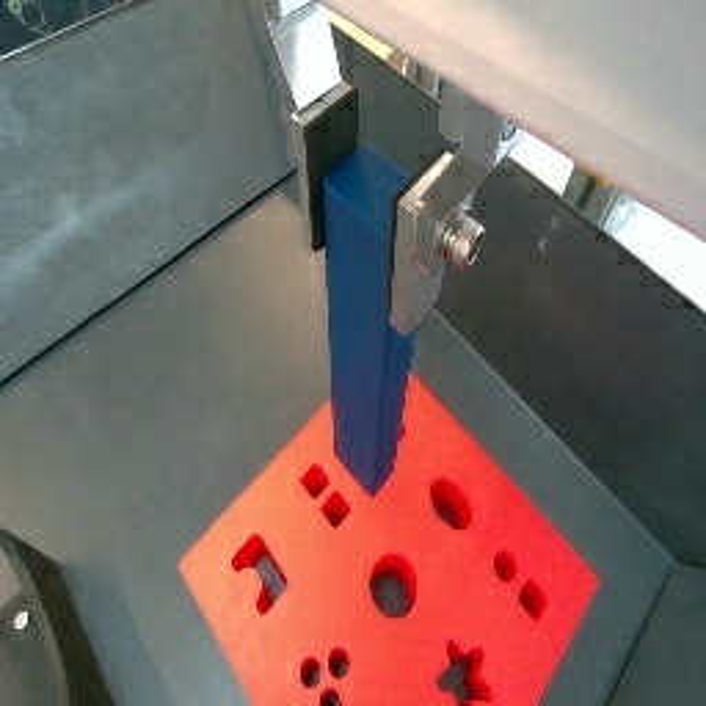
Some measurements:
Locate the bar and estimate the distance from the camera (centimeters).
(x=368, y=362), 16.8cm
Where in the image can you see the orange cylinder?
The camera can't see the orange cylinder from here.
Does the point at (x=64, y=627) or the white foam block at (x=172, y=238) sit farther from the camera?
I can't answer that: there isn't a white foam block in the photo.
Do you see a red block anywhere? Reply YES or NO.
YES
